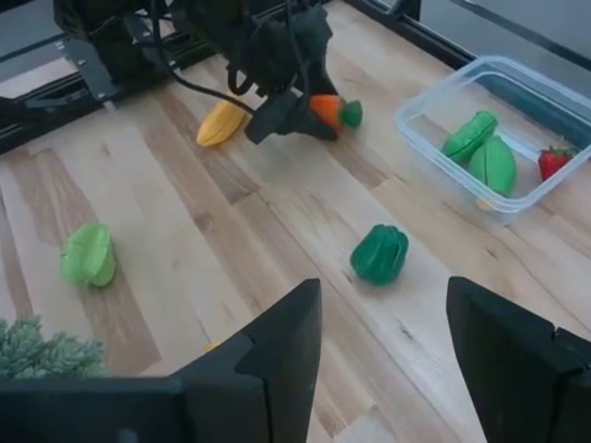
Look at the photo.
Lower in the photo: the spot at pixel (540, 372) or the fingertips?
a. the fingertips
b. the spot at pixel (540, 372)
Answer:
b
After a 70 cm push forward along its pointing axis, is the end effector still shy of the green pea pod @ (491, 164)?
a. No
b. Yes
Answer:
a
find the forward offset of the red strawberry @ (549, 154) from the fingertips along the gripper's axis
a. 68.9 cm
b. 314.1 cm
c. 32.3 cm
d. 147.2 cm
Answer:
c
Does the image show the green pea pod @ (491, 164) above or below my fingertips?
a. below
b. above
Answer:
b
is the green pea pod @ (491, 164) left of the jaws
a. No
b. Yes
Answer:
a
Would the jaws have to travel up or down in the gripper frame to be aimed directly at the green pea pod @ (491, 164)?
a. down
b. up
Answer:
a
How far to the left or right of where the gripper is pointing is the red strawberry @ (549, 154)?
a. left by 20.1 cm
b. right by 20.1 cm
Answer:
b
